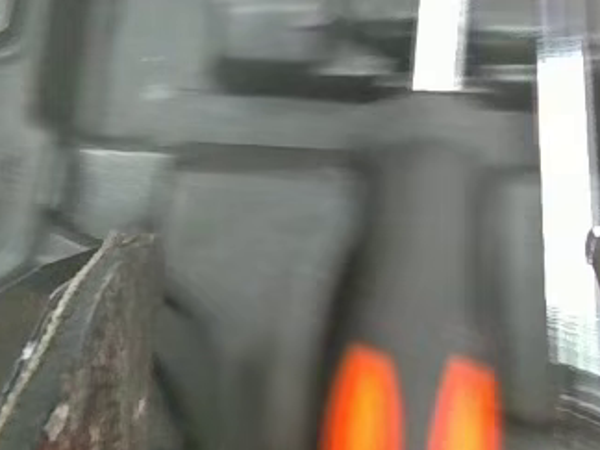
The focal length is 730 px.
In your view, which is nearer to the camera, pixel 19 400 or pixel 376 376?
pixel 19 400

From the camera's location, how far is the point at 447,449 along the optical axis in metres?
0.119

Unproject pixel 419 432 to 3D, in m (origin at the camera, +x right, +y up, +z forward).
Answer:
(0.019, -0.033, 0.118)

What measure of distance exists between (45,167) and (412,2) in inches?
3.14

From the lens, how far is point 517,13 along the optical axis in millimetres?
141

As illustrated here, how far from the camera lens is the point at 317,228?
13.2 centimetres

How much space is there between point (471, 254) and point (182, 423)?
5.7 centimetres

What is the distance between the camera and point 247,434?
12.2cm

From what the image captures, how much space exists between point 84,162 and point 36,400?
8.6 centimetres

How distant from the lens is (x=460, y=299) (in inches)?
4.98

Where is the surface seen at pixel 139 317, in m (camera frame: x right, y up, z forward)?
(-0.021, -0.012, 0.095)

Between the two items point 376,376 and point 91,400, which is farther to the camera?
point 376,376

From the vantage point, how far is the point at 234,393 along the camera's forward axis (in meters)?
0.125

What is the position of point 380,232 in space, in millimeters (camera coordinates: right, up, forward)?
(15, -1, 131)

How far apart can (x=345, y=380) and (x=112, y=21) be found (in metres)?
0.092

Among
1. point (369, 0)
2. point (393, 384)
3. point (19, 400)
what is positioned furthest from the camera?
point (369, 0)

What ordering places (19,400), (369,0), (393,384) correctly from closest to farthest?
(19,400) → (393,384) → (369,0)

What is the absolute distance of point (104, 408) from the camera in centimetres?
7.5

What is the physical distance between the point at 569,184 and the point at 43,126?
0.102m

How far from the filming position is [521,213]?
132 mm

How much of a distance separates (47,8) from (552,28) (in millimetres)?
104

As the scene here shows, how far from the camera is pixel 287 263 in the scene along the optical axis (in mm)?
131
